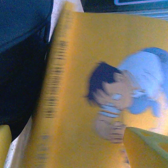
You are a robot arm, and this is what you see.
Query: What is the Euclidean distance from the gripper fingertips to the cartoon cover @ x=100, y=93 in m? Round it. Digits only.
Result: 0.04
